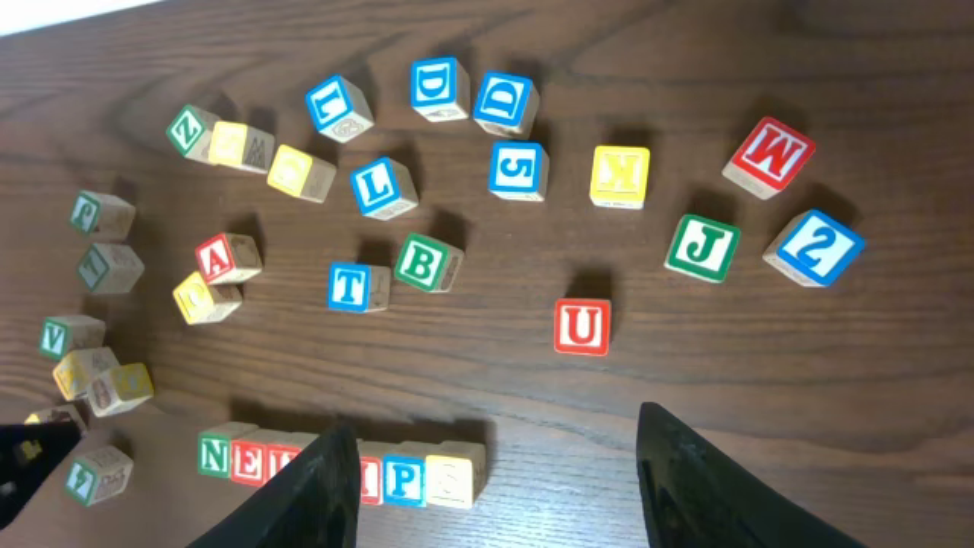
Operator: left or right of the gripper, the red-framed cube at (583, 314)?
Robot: Right
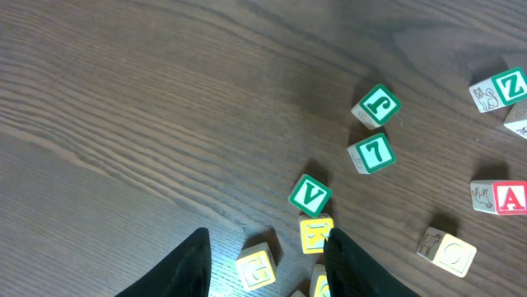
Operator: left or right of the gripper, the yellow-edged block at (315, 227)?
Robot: Right
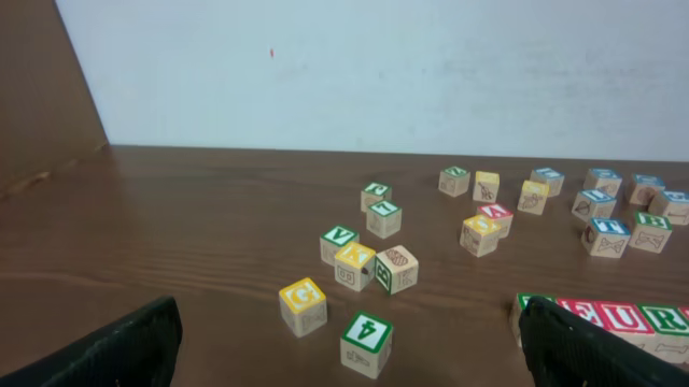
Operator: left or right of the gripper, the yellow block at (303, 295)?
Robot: Left
